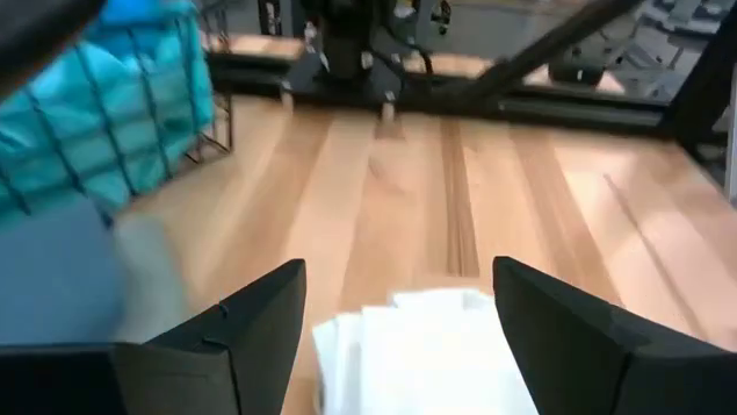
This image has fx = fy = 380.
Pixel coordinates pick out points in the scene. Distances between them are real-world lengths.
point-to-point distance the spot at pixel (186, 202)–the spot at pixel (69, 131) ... 8 centimeters
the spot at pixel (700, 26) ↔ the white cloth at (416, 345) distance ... 273 centimeters
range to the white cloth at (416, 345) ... 20 centimeters
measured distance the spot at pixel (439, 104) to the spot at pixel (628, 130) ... 21 centimeters
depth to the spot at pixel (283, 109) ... 40 centimeters
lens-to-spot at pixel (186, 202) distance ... 28 centimeters
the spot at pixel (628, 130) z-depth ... 40 centimeters
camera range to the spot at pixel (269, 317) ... 8 centimeters
